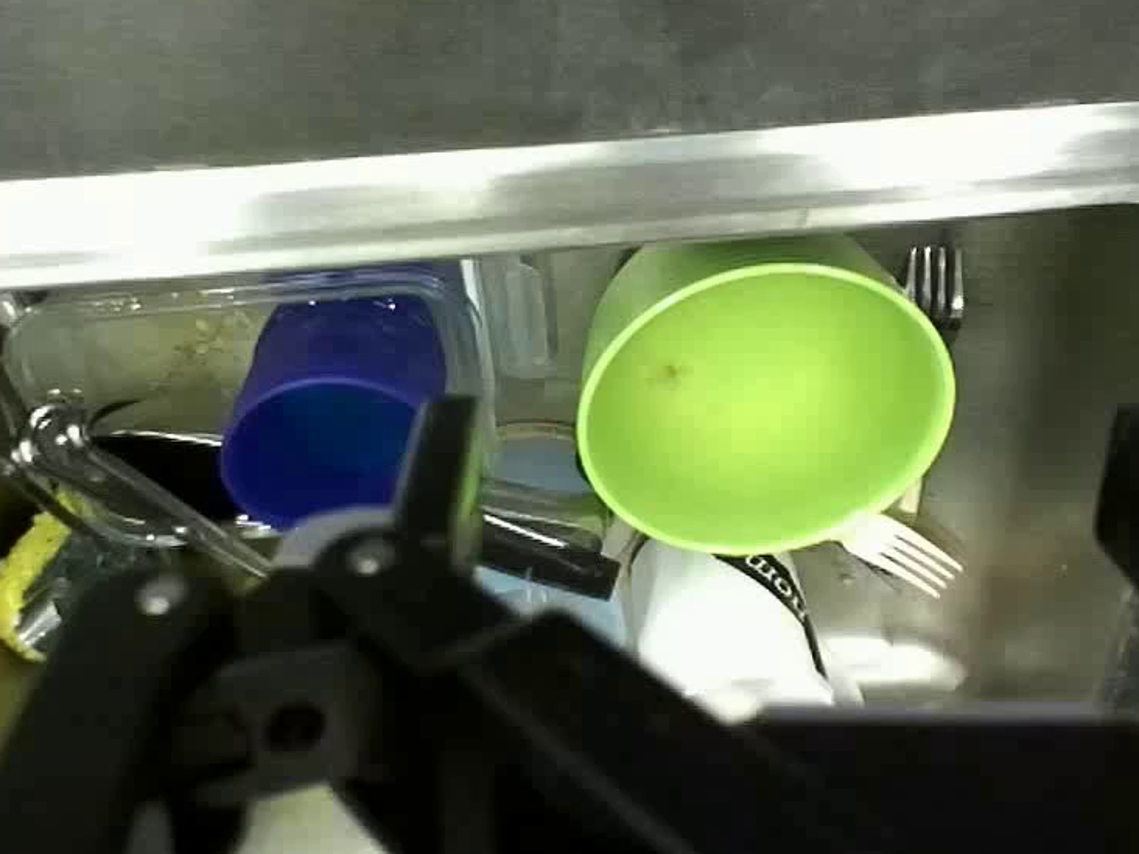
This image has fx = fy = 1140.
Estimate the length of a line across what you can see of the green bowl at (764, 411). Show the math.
Physical span ≈ 14.2 cm
Edges: (578, 406), (953, 385)
Apparent span = √((953 - 578)² + (406 - 385)²) = 376 px
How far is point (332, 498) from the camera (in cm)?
42.7
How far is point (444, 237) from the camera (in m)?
0.333
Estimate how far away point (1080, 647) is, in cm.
48.7
